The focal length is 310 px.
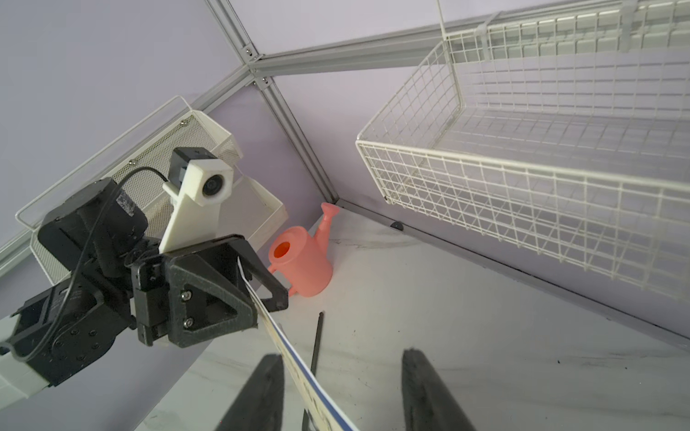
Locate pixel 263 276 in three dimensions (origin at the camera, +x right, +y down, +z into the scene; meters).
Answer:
(-0.069, 0.047, 0.260)

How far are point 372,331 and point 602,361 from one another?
0.325 m

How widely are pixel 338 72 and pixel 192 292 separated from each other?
40.2 centimetres

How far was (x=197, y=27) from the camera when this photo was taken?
57.4 centimetres

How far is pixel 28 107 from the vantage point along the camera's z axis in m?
0.462

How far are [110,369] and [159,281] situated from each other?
0.587 metres

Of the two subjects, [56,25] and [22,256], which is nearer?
[56,25]

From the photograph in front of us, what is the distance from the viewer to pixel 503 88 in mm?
313

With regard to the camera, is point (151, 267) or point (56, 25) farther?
point (56, 25)

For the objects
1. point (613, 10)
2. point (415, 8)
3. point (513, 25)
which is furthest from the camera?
point (415, 8)

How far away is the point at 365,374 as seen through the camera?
533 millimetres

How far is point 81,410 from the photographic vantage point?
0.641 m

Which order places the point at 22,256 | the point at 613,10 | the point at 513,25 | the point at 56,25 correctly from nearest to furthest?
the point at 613,10
the point at 513,25
the point at 56,25
the point at 22,256

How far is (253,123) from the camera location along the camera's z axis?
2.302ft

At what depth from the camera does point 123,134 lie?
535mm

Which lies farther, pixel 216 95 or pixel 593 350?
pixel 216 95

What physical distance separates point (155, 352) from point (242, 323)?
622 millimetres

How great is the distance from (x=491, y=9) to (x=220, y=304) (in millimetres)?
351

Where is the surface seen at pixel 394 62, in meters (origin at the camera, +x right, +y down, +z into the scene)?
(0.061, -0.179, 0.376)

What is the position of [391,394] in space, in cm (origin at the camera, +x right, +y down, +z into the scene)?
(7.2, 25.7, 49.9)

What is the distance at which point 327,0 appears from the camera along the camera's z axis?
0.408m

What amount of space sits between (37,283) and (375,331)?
594mm

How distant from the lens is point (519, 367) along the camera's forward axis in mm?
451
